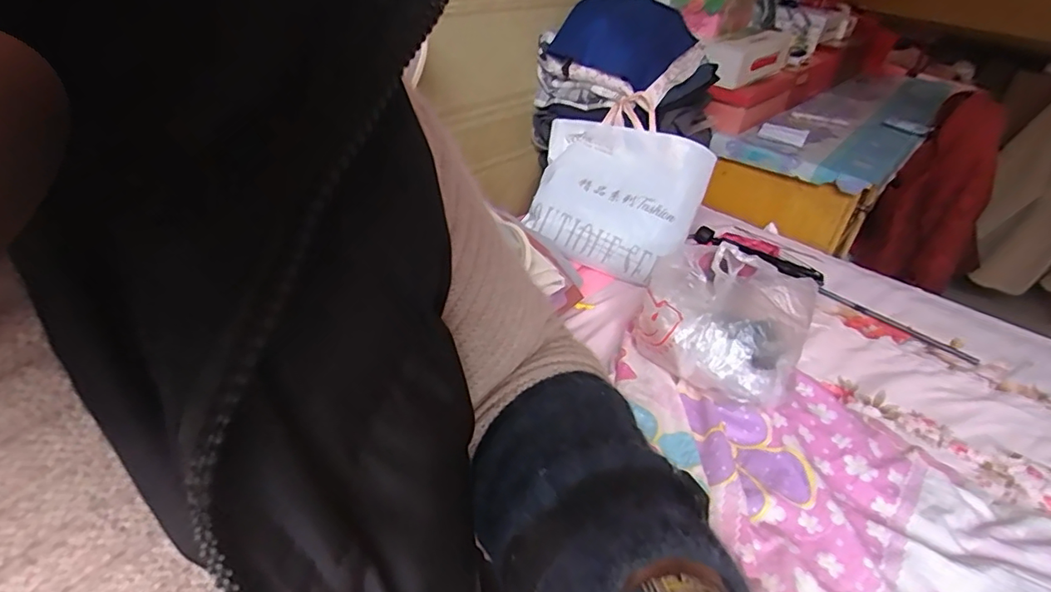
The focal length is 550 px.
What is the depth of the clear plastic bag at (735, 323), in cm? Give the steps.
Edges: (647, 289), (802, 348)
True size ≈ 23.1 cm
Size in the image = √((802 - 647)² + (348 - 289)²) = 166 px
Depth = focal length · true size / size in the image = 550 · 23.1 / 166 = 76.5 cm
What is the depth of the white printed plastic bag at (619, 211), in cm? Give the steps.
Edges: (543, 172), (692, 222)
True size ≈ 29.0 cm
Size in the image = √((692 - 543)² + (222 - 172)²) = 157 px
Depth = focal length · true size / size in the image = 550 · 29.0 / 157 = 101.6 cm
